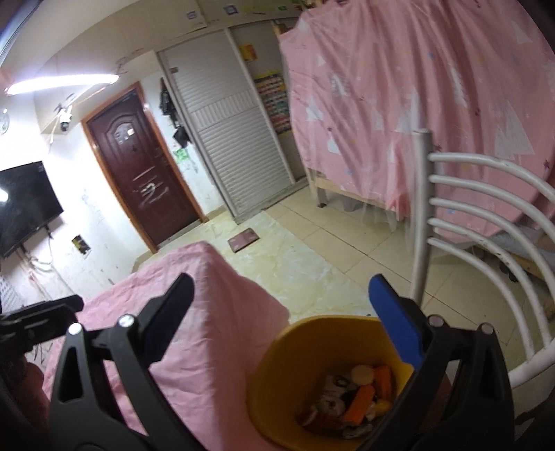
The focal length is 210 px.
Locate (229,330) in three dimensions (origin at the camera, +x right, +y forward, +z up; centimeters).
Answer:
(-7.2, 26.4, -15.6)

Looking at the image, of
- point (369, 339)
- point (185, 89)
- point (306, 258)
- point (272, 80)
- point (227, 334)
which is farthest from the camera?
point (272, 80)

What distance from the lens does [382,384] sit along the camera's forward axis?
28.7 cm

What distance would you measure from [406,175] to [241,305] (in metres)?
0.908

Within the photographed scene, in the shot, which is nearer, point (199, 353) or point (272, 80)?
point (199, 353)

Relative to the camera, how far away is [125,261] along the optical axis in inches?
81.65

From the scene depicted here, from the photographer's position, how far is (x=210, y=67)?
5.222 feet

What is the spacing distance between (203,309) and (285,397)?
21.5 cm

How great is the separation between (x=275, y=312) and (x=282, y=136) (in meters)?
2.025

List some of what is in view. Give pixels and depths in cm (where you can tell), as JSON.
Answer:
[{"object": "brown door", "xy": [142, 167], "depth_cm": 220.6}, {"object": "white shuttered wardrobe", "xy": [229, 132], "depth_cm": 188.8}, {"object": "small dark mat", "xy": [244, 240], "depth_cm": 189.5}, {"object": "white slatted chair", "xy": [486, 215]}, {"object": "bin", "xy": [295, 364], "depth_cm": 30.4}]

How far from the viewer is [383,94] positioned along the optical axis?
32.62 inches

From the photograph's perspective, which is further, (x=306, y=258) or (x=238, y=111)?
(x=238, y=111)

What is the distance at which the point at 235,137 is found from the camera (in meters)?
1.928

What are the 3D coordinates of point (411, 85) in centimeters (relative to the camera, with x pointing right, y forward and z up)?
(56.4, 66.5, 57.7)

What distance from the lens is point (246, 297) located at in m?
0.382

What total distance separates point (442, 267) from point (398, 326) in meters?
1.160

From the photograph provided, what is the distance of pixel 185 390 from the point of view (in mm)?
148

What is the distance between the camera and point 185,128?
1.705 meters
